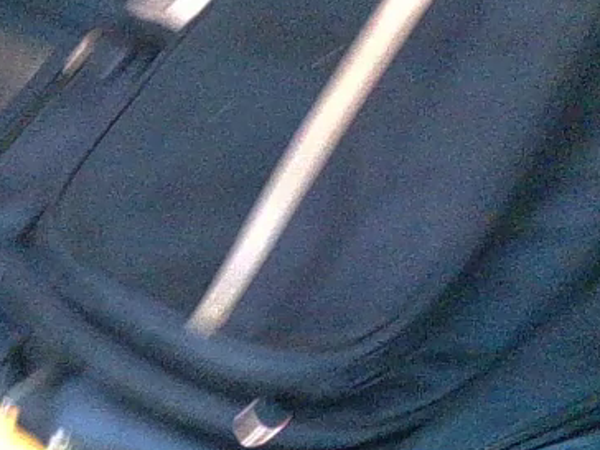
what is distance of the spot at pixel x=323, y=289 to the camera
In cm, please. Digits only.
19.8
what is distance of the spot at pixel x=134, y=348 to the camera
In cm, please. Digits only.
21.9
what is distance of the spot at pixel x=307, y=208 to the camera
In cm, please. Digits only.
21.0
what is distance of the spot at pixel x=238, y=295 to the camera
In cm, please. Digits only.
20.3
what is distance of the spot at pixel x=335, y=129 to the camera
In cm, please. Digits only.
21.9
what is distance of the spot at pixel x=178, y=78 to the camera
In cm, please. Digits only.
27.4
